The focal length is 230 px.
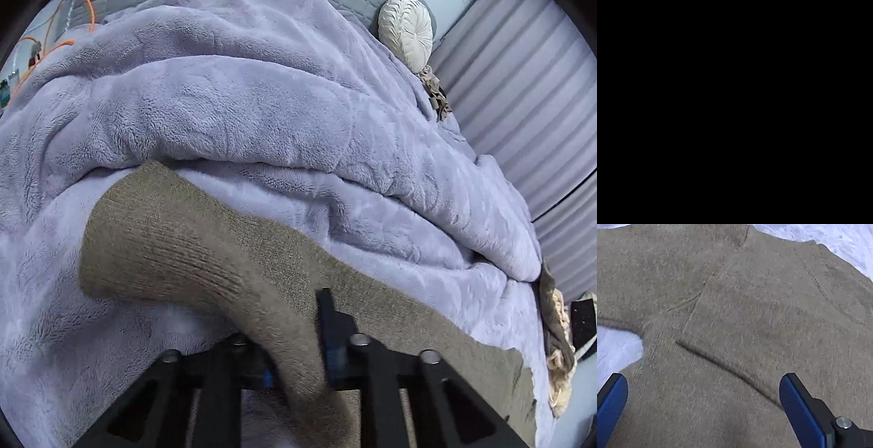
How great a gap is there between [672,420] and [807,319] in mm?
169

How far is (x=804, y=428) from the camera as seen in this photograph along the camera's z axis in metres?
0.088

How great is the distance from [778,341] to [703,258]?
116 millimetres

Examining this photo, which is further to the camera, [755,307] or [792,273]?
[792,273]

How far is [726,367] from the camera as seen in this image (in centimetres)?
19.3

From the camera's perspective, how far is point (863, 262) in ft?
1.030

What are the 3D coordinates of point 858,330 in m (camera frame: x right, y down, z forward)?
(0.155, -0.003, 0.252)

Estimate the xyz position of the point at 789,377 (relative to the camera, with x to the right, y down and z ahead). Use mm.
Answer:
(28, 21, 113)

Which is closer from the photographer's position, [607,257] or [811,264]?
[607,257]

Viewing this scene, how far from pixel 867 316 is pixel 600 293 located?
1.043 feet

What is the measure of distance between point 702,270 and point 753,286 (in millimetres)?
56

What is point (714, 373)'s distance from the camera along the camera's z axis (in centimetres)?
19.0

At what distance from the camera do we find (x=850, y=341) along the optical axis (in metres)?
0.241

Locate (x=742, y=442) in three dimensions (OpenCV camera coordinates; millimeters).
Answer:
(8, 86, 168)

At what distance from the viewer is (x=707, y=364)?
191mm

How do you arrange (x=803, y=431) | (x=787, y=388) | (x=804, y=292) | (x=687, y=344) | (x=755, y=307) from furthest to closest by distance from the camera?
(x=804, y=292), (x=755, y=307), (x=687, y=344), (x=787, y=388), (x=803, y=431)

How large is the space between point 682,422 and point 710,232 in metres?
0.211

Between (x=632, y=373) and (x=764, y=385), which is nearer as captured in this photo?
(x=632, y=373)

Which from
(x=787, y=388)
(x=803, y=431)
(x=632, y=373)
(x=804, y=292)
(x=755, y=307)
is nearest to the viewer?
(x=803, y=431)

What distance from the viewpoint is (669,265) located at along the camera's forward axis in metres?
0.215

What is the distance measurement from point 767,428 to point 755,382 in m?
0.041

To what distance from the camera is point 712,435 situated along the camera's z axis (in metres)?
0.166

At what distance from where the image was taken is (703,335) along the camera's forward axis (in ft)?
0.649
